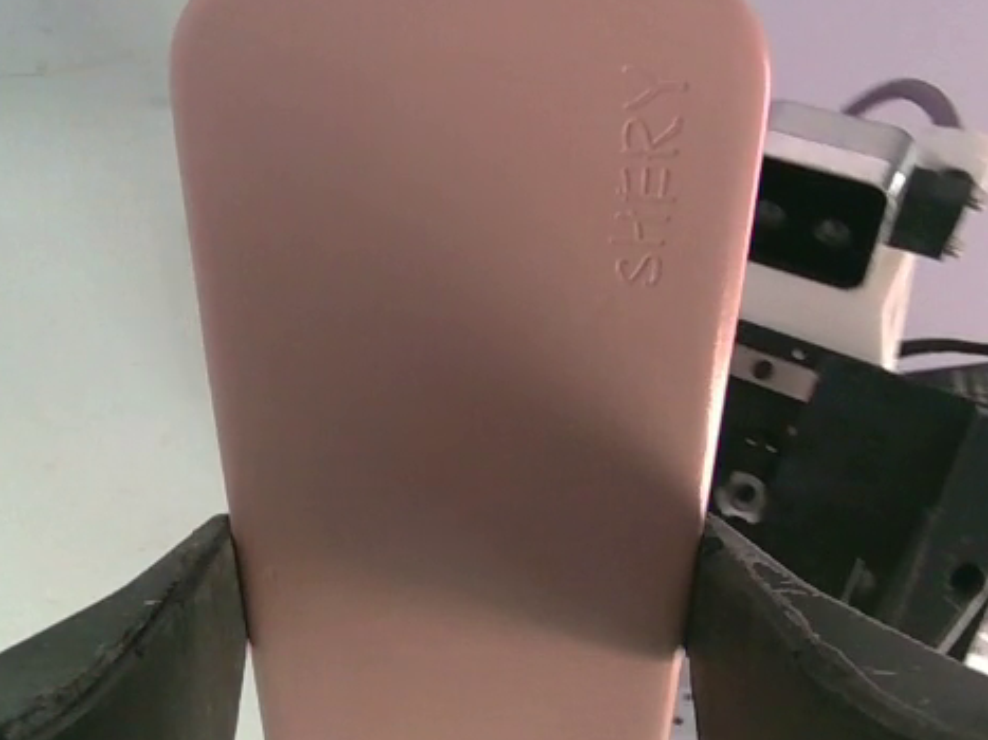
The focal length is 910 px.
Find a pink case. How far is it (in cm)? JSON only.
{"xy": [472, 113], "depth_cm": 10.0}
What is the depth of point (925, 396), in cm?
23.4
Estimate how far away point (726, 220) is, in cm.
10.5
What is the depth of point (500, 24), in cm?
9.6
